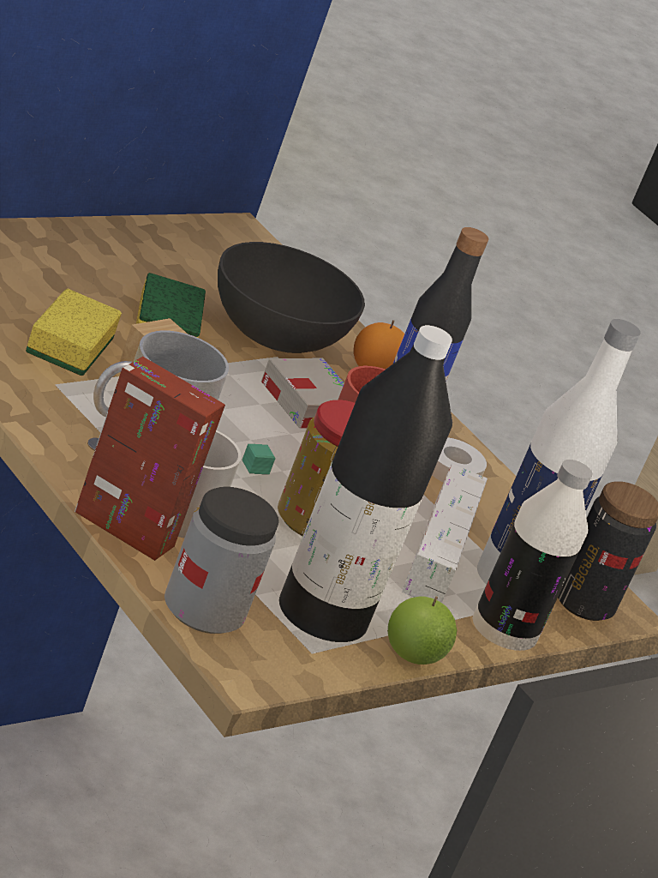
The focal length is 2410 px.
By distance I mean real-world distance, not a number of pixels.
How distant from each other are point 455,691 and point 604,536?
22.1 cm

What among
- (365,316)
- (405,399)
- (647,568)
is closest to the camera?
(405,399)

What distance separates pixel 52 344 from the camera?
8.065ft

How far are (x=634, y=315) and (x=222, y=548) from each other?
2990mm

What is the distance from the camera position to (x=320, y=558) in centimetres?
218.0

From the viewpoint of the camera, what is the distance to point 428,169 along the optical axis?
5.28 metres

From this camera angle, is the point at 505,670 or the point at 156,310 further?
the point at 156,310

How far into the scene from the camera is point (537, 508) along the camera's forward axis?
2.24m

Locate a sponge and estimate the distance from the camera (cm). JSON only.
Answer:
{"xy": [171, 303], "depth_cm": 260.6}

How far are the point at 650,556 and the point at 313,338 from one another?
162.9cm

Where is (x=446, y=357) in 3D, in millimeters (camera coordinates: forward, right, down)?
(2549, 125, -86)

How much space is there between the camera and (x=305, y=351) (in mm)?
2630

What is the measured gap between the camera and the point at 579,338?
15.792ft

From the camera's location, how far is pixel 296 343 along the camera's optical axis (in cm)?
260.2

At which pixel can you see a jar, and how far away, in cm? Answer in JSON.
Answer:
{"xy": [610, 550], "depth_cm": 234.4}

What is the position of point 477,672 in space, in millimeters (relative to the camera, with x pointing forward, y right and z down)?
(2263, 140, 220)

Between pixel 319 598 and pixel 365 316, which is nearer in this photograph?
pixel 319 598

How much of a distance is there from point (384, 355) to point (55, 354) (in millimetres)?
381

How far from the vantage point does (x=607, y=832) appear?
1.96 m
